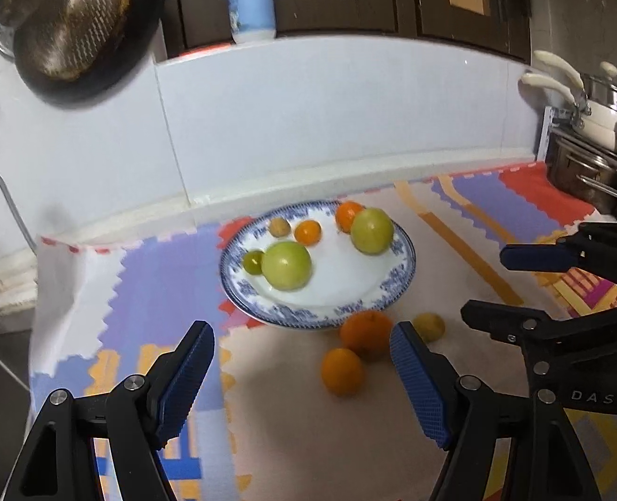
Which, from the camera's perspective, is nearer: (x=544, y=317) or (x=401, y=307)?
(x=544, y=317)

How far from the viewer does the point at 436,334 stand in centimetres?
21.8

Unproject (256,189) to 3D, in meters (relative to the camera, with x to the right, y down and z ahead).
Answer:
(-0.075, -0.088, 0.405)

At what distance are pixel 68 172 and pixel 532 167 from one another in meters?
0.85

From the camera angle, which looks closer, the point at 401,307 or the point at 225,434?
the point at 225,434

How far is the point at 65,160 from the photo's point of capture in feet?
0.94

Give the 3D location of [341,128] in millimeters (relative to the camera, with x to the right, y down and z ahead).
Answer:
(48, -174, 384)

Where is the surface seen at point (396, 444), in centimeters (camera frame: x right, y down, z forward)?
(6.2, 13.6, 16.3)

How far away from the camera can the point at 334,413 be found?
0.19 metres

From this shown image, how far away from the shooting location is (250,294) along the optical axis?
11.17 inches

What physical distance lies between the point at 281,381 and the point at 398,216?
27.7 cm

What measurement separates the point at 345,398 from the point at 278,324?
0.284 feet

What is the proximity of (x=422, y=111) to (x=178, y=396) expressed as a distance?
471 mm

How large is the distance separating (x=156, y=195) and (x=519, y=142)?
27.88 inches

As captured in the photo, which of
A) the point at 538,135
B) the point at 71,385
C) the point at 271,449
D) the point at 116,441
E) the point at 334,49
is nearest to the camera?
the point at 116,441

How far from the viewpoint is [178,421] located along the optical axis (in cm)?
7.0

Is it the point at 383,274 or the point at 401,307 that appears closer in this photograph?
the point at 401,307

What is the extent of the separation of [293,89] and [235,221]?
200 millimetres

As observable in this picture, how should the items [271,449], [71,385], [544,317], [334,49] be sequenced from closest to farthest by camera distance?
[544,317] → [271,449] → [71,385] → [334,49]

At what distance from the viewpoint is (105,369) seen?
220mm

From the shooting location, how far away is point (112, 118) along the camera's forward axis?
11.22 inches

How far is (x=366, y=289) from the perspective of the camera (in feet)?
0.93

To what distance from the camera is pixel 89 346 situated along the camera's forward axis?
0.24 m
